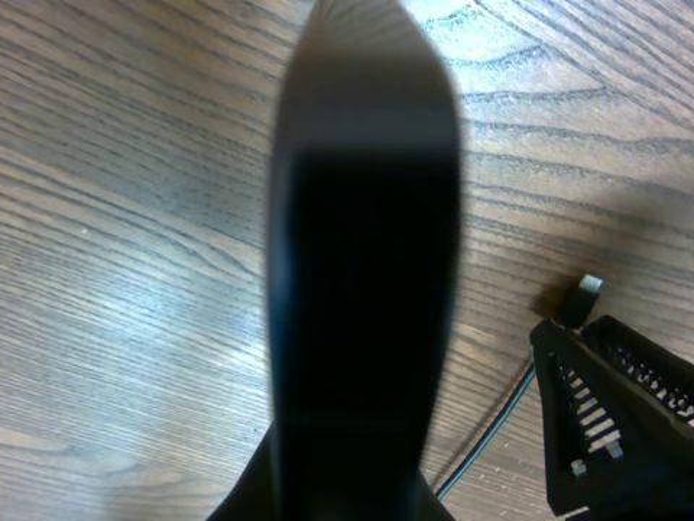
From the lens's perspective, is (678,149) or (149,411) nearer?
(678,149)

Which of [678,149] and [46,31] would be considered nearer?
[46,31]

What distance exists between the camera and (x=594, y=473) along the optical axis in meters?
0.18

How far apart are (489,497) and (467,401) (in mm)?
93

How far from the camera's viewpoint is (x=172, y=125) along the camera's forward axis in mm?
176

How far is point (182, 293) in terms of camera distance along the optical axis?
21.3 cm

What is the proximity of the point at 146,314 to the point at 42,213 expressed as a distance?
0.207 feet

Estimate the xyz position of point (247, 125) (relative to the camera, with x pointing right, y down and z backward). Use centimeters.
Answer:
(-3.8, -5.2, -17.9)

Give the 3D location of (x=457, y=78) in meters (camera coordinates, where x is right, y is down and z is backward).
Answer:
(0.041, -0.068, -0.179)

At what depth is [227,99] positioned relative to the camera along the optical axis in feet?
0.57

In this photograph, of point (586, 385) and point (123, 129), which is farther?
point (586, 385)

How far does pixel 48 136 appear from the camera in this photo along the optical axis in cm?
17.3

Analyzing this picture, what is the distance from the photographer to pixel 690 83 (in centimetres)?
19.0

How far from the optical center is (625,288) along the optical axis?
237 millimetres

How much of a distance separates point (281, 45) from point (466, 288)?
13.5 centimetres

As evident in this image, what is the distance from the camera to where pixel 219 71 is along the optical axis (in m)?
0.17
